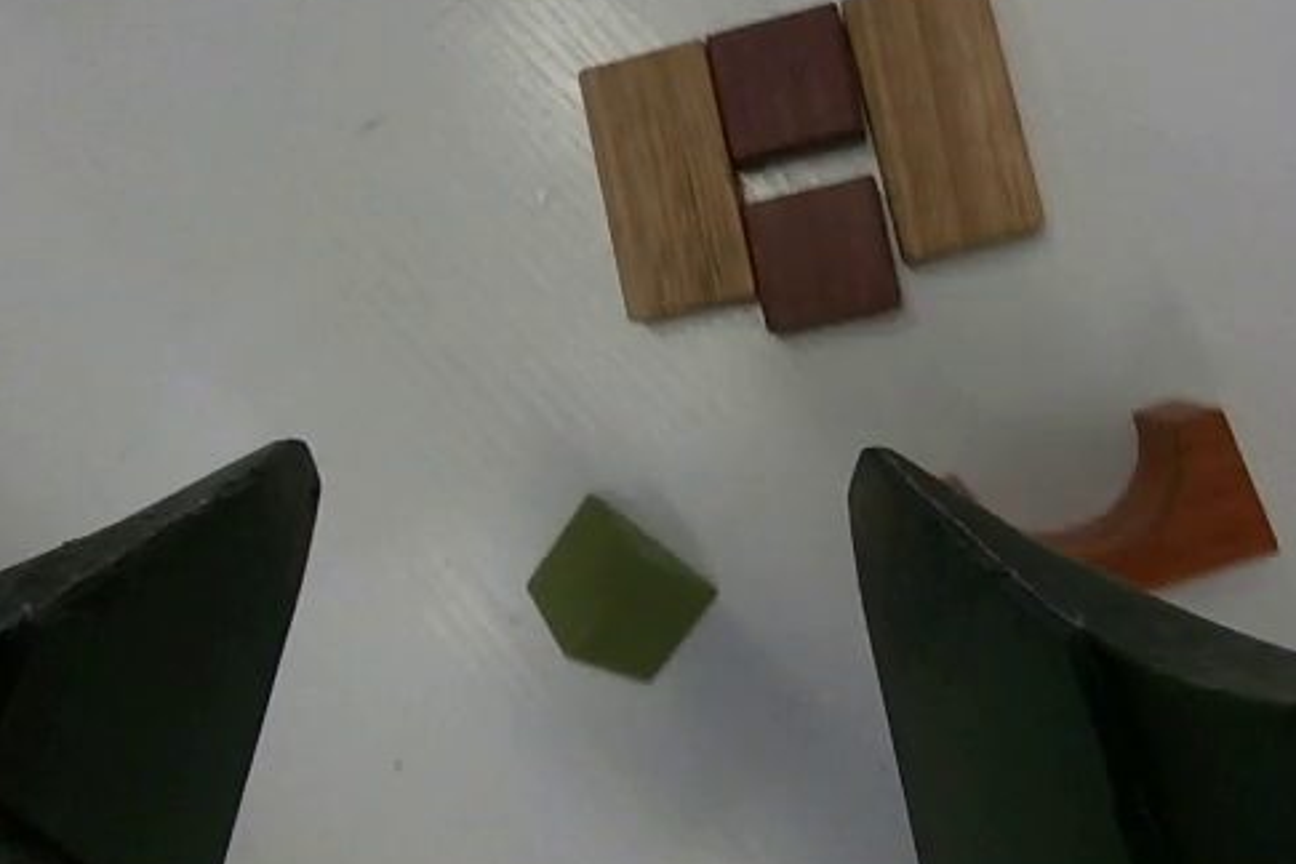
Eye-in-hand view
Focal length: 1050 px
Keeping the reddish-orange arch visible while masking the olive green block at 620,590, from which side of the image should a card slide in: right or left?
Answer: Left
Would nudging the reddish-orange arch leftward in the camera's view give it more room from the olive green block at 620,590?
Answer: No
